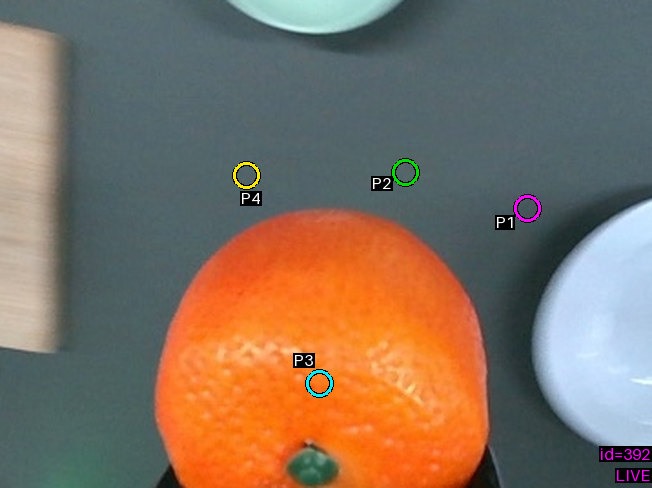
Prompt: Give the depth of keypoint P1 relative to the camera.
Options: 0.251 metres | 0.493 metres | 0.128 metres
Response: 0.493 metres

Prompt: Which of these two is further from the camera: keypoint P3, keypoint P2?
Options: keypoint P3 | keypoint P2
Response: keypoint P2

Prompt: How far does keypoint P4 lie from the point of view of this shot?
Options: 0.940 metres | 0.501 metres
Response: 0.501 metres

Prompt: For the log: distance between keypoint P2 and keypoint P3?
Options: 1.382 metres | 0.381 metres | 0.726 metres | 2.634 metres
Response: 0.381 metres

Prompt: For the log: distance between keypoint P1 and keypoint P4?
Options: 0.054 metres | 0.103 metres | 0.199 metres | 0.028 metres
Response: 0.199 metres

